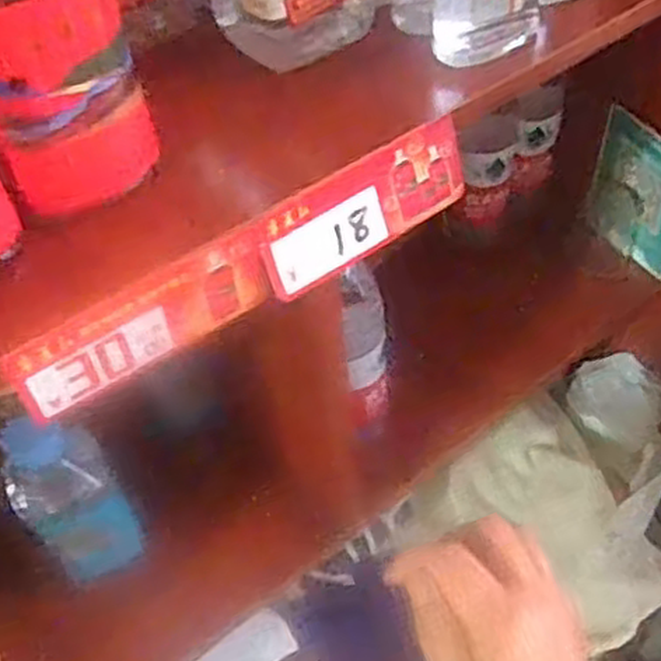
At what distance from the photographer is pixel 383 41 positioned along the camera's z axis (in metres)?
0.478

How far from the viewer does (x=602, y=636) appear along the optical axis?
32.70 inches

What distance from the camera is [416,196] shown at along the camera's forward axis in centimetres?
43.7

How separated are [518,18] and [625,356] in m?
0.536

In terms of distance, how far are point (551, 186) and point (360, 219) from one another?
43.2 centimetres

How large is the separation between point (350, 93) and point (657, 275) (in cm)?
42.5

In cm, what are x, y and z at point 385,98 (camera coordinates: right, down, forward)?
(3.3, -13.3, 49.1)

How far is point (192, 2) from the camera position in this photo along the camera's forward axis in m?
0.457

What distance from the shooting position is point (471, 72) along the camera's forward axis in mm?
472

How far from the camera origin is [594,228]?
2.619 ft

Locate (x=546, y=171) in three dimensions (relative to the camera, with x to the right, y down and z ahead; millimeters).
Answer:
(208, -152, 792)

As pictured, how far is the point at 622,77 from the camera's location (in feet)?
2.293

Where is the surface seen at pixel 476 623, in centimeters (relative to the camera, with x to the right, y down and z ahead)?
(6.5, 13.1, 36.6)

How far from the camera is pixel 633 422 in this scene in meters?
0.898

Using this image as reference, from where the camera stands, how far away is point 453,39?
44.0 centimetres

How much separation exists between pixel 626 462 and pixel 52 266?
715 mm

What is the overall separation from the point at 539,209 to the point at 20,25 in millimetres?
577

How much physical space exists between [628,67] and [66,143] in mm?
498
